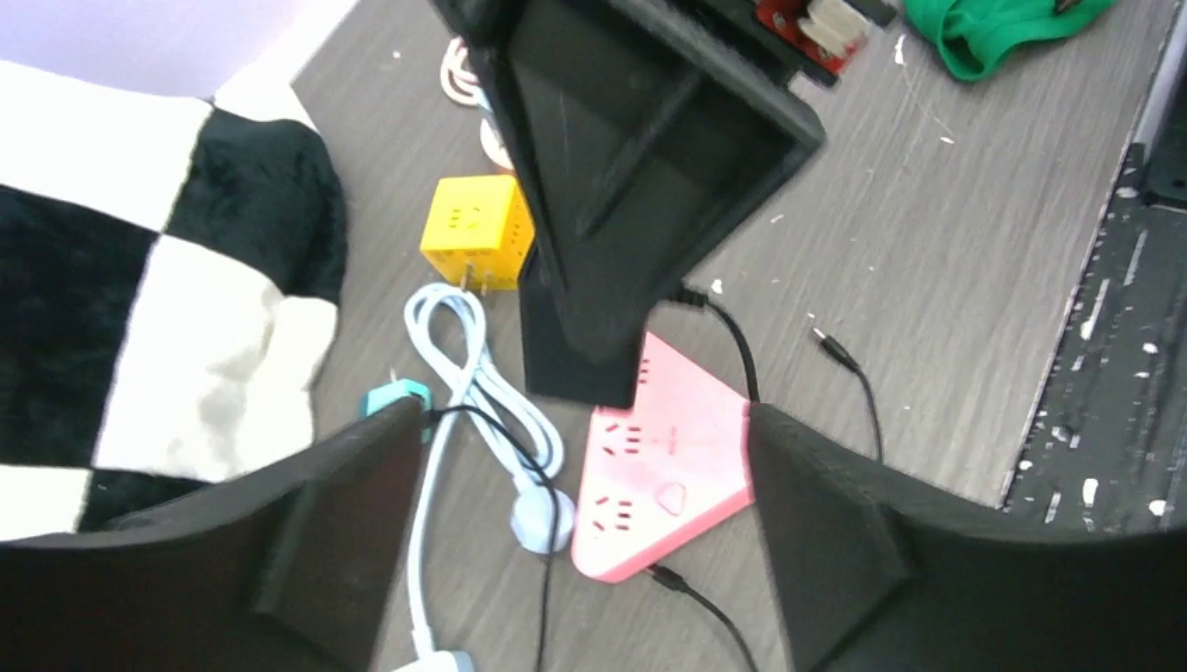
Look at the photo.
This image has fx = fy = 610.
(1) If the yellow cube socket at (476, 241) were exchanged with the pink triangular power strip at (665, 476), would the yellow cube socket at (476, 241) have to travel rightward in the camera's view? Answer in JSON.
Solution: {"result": "yes"}
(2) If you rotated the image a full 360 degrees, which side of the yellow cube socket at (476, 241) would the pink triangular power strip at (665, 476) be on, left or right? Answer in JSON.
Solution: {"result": "right"}
